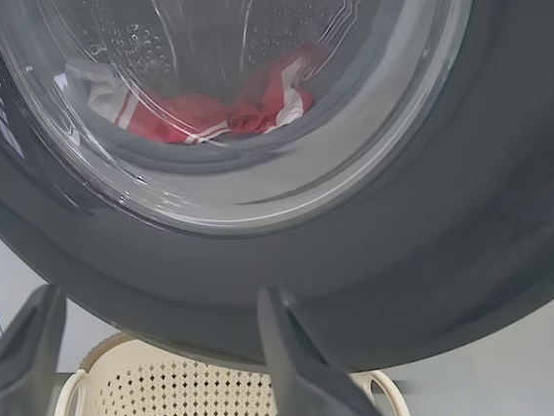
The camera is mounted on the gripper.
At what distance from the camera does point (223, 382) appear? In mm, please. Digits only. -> 482
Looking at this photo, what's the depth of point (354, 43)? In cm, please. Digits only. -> 40.7
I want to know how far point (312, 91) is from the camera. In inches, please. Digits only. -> 16.6
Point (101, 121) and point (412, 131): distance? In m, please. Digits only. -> 0.241
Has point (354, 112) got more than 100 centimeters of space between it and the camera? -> nope
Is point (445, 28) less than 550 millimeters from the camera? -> yep
